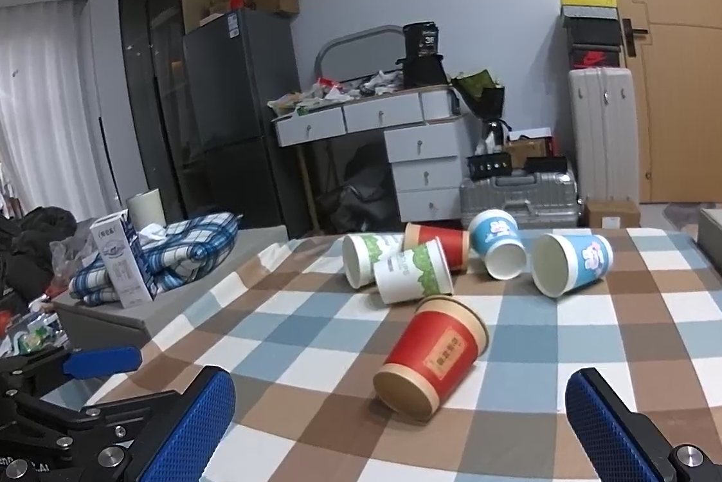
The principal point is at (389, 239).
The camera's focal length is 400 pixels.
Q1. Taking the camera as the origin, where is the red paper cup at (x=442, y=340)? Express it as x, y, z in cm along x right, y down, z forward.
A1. (3.0, 6.5, 29.3)

